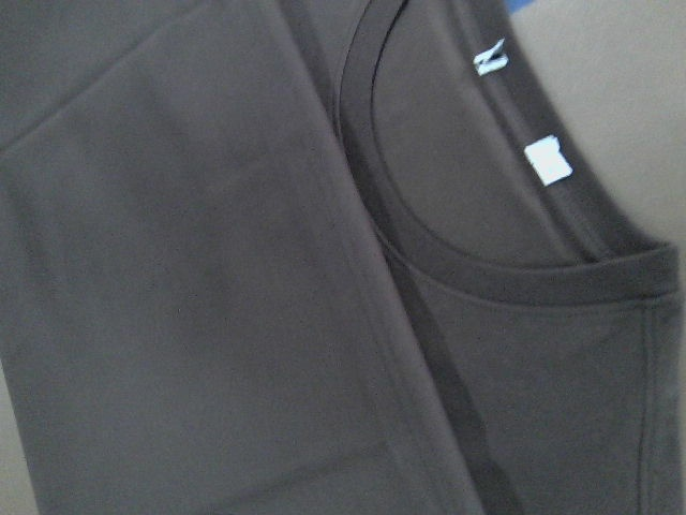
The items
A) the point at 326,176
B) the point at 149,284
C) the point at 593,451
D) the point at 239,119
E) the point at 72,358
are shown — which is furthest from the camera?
the point at 72,358

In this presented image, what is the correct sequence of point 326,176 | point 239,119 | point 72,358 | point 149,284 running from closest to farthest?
point 326,176, point 239,119, point 149,284, point 72,358

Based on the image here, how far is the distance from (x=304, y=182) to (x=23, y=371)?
0.26m

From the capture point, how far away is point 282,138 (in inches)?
11.16

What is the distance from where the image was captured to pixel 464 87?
0.805 ft

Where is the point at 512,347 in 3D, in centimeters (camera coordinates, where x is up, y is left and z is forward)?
(-4.4, -8.1, 23.9)

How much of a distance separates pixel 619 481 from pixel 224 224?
0.799ft

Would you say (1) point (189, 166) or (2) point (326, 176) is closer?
(2) point (326, 176)

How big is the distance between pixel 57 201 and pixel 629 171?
1.175 ft

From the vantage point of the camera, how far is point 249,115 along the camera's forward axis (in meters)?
0.29

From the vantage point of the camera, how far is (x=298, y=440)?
0.922ft

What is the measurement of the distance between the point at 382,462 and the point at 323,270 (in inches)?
4.20

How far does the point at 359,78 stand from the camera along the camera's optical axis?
0.27 metres

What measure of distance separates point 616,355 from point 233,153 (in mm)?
230

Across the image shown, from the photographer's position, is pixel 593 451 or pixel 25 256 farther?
pixel 25 256

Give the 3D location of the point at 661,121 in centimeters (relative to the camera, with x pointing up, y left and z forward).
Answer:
(5.9, -13.9, 21.7)

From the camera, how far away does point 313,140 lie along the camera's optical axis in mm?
274

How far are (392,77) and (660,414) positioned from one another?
0.20 m

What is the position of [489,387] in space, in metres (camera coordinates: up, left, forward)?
(-0.065, -0.071, 0.244)

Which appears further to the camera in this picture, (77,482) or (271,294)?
(77,482)

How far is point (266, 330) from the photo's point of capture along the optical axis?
290 millimetres

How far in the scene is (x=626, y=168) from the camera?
221 mm

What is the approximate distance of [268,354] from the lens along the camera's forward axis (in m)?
0.29
